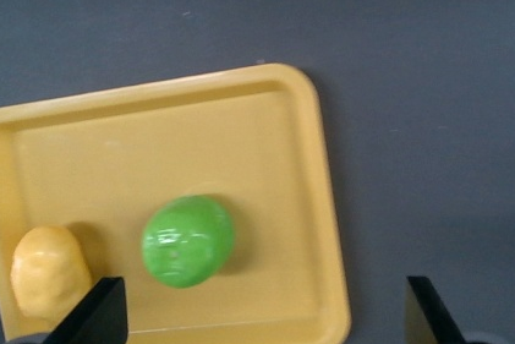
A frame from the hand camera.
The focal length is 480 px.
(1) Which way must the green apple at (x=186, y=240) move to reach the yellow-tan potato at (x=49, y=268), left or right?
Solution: Left
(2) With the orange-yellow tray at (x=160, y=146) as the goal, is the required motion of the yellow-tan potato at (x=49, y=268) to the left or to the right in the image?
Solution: Right
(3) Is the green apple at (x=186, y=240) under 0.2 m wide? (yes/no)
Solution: Yes
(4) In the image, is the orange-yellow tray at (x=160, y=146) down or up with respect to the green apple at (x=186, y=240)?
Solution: Up
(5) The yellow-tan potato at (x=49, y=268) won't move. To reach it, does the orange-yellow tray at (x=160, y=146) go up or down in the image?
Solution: Down
